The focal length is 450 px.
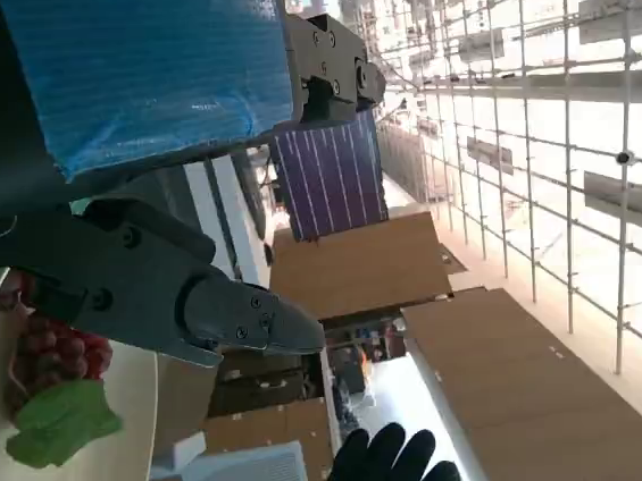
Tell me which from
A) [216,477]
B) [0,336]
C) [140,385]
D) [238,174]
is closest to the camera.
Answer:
[0,336]

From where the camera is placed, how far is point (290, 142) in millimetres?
1537

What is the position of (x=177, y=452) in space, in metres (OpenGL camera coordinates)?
(-0.297, -0.440, -0.917)

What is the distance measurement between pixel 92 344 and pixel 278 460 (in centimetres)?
93.8

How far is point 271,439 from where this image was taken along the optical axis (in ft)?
9.185

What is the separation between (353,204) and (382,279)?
2947 mm

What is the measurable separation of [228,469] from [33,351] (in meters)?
0.913

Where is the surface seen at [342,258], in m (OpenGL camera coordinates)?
(0.220, -0.179, -4.608)

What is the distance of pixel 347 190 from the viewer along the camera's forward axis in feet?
5.315

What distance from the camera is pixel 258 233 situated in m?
1.640

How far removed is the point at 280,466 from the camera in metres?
1.158

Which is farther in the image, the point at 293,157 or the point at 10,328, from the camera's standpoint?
the point at 293,157

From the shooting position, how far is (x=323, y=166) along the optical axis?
1.578 metres

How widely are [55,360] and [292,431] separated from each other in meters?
2.742

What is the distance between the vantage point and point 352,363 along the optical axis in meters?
3.537

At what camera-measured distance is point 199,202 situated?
1389 millimetres

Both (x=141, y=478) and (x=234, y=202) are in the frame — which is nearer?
(x=141, y=478)

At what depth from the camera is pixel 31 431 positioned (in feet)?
0.973

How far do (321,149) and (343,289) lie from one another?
2996 mm

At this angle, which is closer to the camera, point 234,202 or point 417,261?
point 234,202

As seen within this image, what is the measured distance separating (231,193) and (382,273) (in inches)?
130.23

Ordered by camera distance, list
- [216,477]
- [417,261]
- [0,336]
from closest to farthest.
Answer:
1. [0,336]
2. [216,477]
3. [417,261]

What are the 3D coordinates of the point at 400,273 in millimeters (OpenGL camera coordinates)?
(802, -337, -4549)
